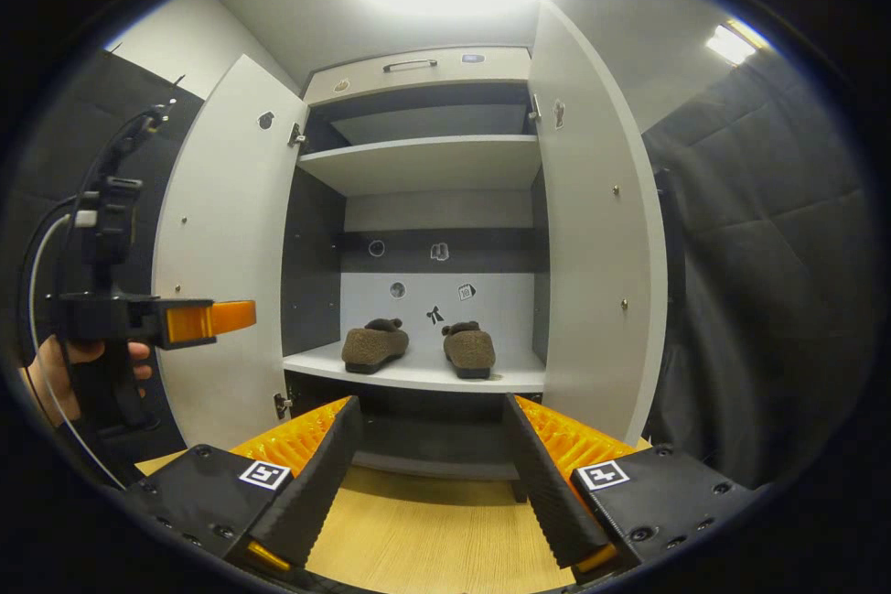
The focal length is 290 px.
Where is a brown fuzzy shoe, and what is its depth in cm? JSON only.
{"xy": [466, 341], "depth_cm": 44.7}
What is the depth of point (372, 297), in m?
0.724
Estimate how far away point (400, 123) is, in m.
0.594
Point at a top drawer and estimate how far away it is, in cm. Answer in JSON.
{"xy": [451, 64], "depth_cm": 44.7}
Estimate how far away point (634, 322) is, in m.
0.164
